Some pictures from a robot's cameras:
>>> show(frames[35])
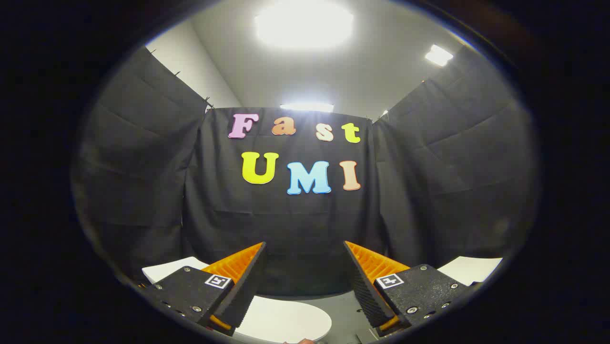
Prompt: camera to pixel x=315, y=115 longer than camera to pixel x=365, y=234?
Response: Yes.

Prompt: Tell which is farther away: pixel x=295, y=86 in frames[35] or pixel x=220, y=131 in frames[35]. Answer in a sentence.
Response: Given pixel x=295, y=86 in frames[35] and pixel x=220, y=131 in frames[35], the farther one from the lens is pixel x=295, y=86 in frames[35].

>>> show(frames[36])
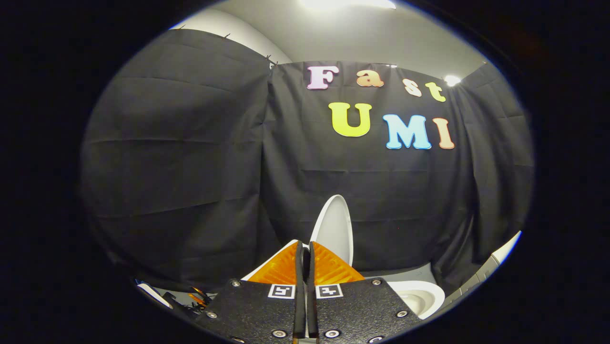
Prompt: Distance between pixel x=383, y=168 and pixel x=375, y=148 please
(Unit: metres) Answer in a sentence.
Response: A straight line from pixel x=383, y=168 to pixel x=375, y=148 would be 0.18 m long.

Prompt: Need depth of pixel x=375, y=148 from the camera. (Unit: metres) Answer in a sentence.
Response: The camera is separated from pixel x=375, y=148 by 1.05 m.

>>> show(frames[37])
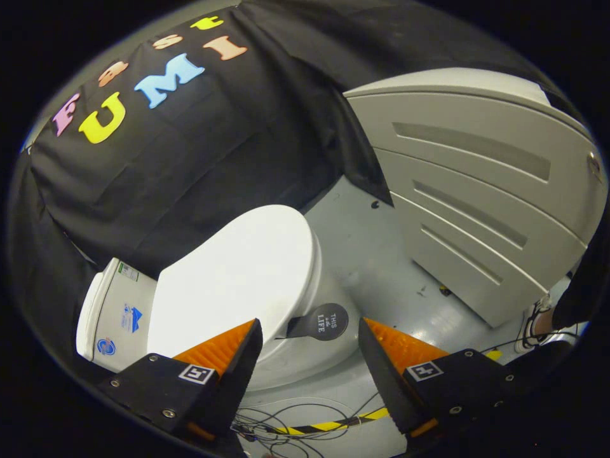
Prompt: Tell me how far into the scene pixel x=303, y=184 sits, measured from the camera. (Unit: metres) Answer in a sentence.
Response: Pixel x=303, y=184 has a depth from the camera of 1.22 m.

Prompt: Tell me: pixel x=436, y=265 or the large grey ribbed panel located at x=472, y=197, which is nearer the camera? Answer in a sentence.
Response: Between pixel x=436, y=265 and the large grey ribbed panel located at x=472, y=197, the one closer to the camera is the large grey ribbed panel located at x=472, y=197.

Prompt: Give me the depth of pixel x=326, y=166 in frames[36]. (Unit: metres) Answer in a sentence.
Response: Judging by eye, pixel x=326, y=166 in frames[36] is 1.09 m from the camera.

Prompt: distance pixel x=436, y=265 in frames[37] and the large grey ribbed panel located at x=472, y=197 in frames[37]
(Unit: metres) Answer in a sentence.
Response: Between pixel x=436, y=265 in frames[37] and the large grey ribbed panel located at x=472, y=197 in frames[37], the distance is 0.29 m.

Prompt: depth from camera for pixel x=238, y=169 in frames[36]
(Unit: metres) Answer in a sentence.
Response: The z-distance from the camera to pixel x=238, y=169 in frames[36] is 0.87 m.

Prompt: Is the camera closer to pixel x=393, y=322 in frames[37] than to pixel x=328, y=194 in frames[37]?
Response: Yes.

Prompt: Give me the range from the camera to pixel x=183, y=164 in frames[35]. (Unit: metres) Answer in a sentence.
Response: Along the camera's viewing axis, pixel x=183, y=164 in frames[35] is 1.01 m out.

